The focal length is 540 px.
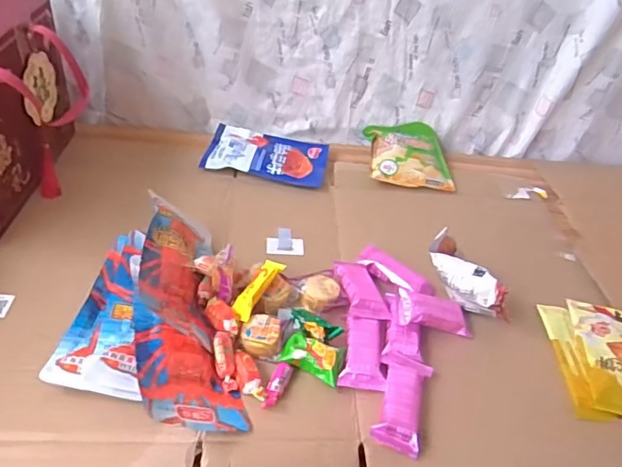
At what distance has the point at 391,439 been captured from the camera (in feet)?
1.539

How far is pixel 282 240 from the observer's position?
678 mm

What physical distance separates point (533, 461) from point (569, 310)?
193mm

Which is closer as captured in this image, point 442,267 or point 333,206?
point 442,267

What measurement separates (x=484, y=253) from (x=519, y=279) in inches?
2.22

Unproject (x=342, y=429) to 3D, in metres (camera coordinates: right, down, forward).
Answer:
(0.029, 0.179, 0.489)

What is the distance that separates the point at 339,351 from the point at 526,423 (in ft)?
0.642

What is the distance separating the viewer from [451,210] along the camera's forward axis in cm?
77.1

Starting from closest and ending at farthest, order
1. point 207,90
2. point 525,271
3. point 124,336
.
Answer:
point 124,336 < point 525,271 < point 207,90

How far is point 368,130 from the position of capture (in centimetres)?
88.2

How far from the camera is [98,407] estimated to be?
1.547ft

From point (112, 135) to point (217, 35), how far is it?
221mm

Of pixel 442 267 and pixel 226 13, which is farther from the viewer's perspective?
pixel 226 13

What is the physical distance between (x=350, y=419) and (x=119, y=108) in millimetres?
593

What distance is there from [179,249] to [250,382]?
0.166m

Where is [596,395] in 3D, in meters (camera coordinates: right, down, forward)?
(0.282, 0.160, 0.525)

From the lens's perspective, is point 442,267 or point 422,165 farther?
point 422,165

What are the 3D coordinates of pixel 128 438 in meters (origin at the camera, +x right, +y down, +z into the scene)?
(-0.155, 0.173, 0.458)

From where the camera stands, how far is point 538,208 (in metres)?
0.803

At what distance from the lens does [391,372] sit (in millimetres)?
517

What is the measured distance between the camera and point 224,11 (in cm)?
75.6

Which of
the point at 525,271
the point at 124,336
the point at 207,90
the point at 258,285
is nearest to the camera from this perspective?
the point at 124,336

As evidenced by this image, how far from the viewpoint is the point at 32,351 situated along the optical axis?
514mm
